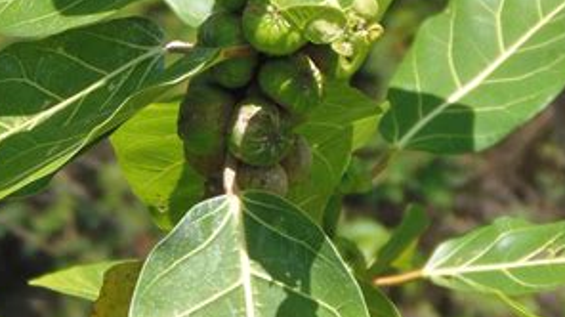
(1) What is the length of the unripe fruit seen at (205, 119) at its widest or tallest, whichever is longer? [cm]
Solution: 2.3 cm
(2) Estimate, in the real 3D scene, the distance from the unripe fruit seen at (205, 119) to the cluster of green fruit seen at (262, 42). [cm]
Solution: 4.0 cm
